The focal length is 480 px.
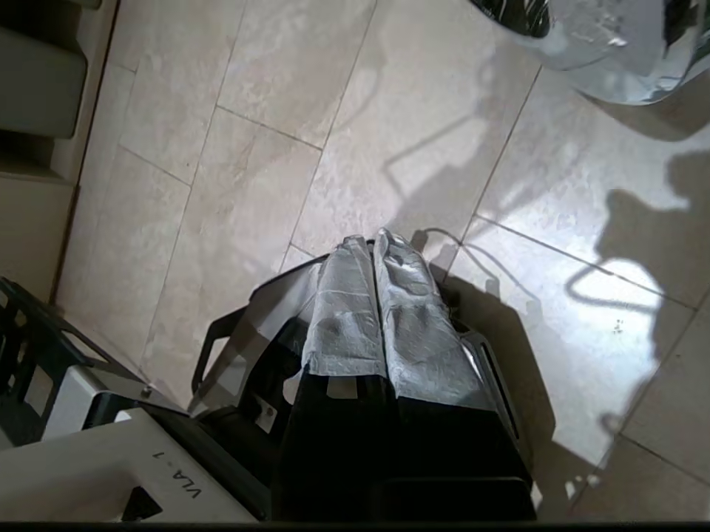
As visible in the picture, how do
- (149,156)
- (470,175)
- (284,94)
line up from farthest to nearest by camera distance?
(149,156) > (284,94) > (470,175)

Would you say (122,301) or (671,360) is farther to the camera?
(122,301)

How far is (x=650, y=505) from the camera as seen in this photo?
71.0 cm

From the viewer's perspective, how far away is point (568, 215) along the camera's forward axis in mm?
761

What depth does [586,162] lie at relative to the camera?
747mm

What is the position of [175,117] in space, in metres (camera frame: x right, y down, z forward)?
(-0.480, -0.397, 1.246)

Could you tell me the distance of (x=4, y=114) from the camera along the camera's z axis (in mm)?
1280

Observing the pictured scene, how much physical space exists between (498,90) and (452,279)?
329 mm

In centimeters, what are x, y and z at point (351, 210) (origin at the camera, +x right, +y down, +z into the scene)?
(-1.0, -11.1, 96.2)

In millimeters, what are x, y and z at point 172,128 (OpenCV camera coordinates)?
(-491, -370, 1254)

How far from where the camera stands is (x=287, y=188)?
1050mm

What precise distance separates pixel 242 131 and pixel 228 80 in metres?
0.141

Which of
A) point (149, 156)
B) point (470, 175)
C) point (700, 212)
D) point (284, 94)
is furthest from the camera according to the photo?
point (149, 156)

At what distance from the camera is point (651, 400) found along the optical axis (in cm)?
70.8

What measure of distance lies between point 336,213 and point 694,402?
664 millimetres

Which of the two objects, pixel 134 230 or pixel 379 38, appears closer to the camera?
pixel 379 38

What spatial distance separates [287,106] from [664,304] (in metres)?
0.798

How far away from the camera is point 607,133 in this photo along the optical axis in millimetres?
732

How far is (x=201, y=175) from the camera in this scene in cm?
119.7

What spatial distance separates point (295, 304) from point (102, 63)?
1.194 m

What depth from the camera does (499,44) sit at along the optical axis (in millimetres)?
812

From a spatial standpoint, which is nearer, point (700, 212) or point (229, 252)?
point (700, 212)

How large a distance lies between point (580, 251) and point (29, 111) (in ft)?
4.818
